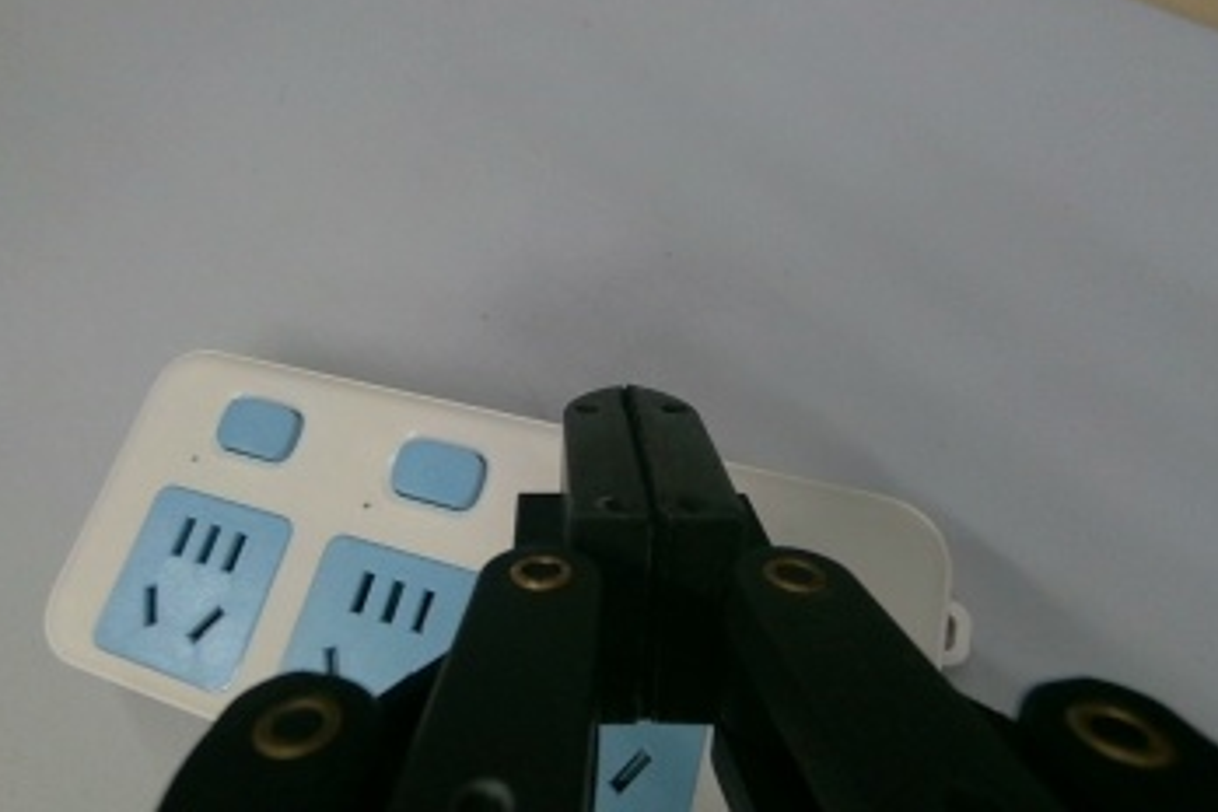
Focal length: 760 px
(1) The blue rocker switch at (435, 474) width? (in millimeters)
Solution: 12
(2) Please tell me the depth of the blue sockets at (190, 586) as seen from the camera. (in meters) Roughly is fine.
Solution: 0.15
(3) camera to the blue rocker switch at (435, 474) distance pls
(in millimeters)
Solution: 148
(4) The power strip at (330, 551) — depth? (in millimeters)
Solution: 146
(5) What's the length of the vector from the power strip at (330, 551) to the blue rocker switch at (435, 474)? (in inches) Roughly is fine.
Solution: 1
